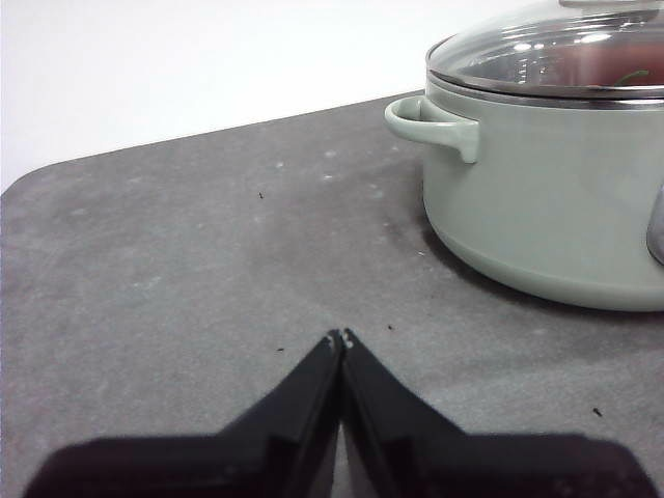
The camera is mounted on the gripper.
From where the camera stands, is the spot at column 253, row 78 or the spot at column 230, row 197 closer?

spot at column 230, row 197

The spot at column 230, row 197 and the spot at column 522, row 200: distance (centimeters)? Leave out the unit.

33.7

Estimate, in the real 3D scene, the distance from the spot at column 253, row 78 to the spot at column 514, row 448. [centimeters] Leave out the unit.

73.5

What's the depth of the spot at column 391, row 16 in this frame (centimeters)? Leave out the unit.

72.3

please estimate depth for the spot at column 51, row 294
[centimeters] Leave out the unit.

39.9

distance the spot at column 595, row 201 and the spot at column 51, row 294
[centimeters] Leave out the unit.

40.9

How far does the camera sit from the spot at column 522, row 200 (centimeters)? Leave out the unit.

26.1

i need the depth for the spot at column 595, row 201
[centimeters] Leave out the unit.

23.8

